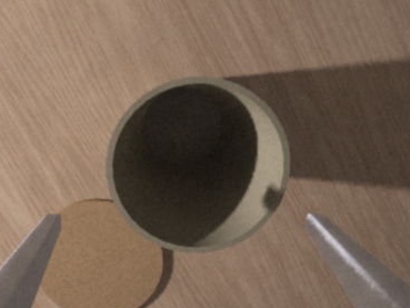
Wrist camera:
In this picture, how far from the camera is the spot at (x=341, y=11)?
About 266mm
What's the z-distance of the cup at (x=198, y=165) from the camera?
About 273mm
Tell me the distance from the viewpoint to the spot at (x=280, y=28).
About 264mm
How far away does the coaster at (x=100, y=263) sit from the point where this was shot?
About 290mm
